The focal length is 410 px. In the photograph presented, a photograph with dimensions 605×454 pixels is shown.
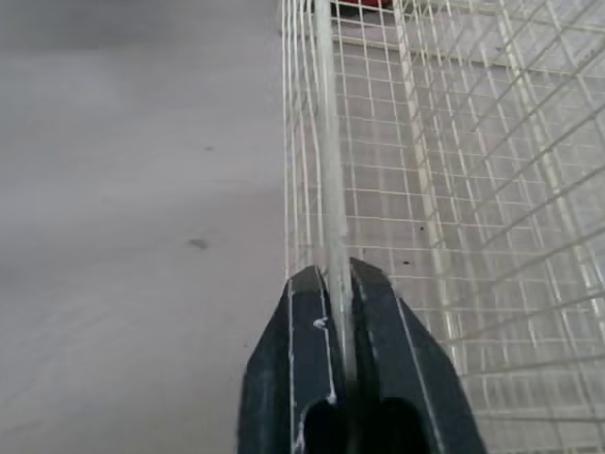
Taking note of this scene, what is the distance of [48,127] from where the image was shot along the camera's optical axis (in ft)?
0.648

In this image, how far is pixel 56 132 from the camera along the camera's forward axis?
0.197 metres

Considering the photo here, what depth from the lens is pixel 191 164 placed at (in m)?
0.205

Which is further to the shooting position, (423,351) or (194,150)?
(194,150)

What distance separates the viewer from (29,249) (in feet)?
0.570

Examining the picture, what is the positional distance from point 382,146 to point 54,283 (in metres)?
0.179

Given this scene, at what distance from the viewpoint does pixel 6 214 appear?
0.583 ft

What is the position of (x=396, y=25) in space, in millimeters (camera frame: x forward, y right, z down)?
(253, 59, -127)

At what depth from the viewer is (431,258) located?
207 millimetres

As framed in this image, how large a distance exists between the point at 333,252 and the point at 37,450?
14.9 centimetres

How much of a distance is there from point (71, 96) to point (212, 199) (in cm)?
9.2

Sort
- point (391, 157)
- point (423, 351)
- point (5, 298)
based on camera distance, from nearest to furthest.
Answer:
1. point (423, 351)
2. point (5, 298)
3. point (391, 157)

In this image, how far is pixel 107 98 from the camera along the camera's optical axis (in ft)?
0.689

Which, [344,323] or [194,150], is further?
[194,150]

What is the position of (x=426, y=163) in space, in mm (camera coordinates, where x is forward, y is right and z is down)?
(226, 69, -35)

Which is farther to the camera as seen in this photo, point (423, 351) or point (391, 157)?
point (391, 157)

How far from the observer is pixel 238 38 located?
24.4 centimetres

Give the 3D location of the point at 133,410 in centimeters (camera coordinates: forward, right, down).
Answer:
(15.8, -6.8, 7.3)

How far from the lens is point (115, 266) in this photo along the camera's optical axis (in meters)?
0.179

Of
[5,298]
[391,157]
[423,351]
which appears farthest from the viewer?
[391,157]

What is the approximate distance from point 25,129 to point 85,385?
12.7 centimetres

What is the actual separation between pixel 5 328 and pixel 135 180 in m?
0.083

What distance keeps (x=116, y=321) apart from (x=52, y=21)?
175 mm
